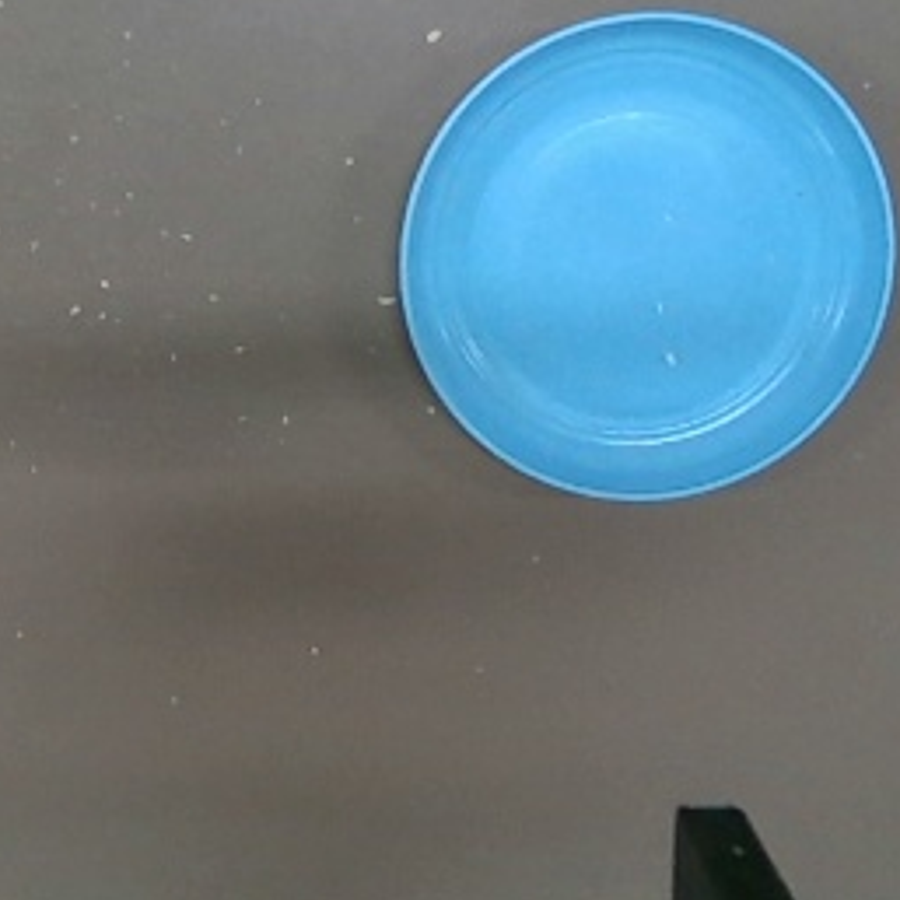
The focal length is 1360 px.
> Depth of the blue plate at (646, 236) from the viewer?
Roughly 0.561 m
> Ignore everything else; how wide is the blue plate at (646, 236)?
Roughly 0.199 m
